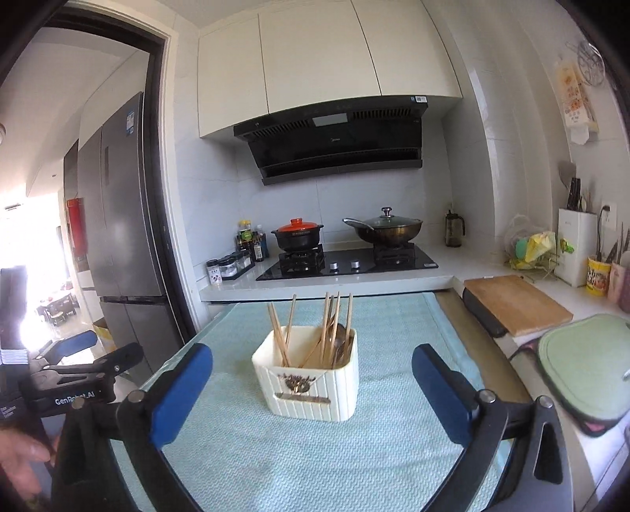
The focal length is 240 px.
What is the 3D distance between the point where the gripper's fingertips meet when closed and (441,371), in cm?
7.0

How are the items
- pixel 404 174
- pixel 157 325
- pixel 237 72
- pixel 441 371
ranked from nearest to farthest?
pixel 441 371 < pixel 237 72 < pixel 157 325 < pixel 404 174

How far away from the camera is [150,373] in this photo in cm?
124.5

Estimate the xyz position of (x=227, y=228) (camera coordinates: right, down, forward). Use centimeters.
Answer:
(-46.5, -24.4, 127.4)

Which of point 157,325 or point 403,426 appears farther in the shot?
point 157,325

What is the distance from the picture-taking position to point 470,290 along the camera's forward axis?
0.595 meters

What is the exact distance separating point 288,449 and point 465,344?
0.462 m

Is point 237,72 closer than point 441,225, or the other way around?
point 237,72

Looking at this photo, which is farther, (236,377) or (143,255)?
(143,255)

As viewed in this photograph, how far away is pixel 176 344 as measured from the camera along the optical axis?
3.479ft

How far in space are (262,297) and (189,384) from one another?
0.862m

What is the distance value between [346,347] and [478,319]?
0.413 m

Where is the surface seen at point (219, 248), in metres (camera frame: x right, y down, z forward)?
(-0.475, -0.126, 1.191)

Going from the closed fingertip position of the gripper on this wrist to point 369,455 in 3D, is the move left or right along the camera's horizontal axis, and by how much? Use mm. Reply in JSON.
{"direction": "right", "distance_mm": 88}

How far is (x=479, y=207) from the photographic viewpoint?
857 millimetres

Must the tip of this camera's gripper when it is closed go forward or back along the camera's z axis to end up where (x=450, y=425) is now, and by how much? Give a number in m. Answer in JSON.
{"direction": "back", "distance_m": 0.059}

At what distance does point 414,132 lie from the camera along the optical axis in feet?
3.218

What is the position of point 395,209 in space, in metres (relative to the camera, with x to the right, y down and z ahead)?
(0.478, -0.359, 1.284)

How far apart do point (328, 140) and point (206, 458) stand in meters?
1.286

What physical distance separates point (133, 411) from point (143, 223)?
3.732 feet

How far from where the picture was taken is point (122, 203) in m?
0.908

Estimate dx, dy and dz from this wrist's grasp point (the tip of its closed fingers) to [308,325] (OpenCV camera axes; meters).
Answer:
(-0.010, 0.123, 0.595)

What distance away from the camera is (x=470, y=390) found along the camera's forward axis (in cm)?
7.1

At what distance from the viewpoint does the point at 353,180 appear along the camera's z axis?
1287mm

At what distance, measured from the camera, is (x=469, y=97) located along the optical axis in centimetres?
65.1

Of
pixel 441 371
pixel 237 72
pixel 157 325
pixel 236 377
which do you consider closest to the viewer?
pixel 441 371

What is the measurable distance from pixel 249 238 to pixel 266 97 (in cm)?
78.5
